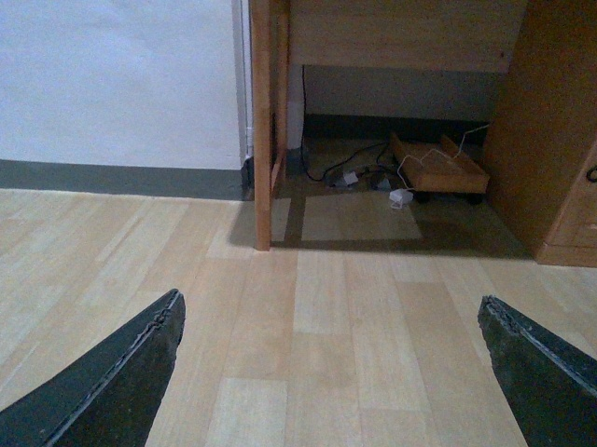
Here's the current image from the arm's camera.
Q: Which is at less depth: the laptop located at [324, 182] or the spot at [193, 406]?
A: laptop not visible
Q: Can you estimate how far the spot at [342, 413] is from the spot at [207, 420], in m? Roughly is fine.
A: 0.22
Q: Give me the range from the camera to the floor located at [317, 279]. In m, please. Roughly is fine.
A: 0.92
